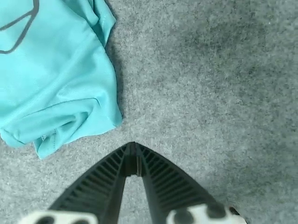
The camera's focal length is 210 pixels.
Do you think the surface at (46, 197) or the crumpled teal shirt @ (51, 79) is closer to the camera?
crumpled teal shirt @ (51, 79)

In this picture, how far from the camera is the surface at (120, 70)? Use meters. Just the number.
0.218

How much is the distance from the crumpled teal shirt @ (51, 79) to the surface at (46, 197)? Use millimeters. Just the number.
155

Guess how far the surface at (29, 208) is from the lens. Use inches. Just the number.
10.4

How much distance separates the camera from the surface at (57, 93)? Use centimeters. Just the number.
19.6

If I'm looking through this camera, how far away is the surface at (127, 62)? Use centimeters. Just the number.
21.5

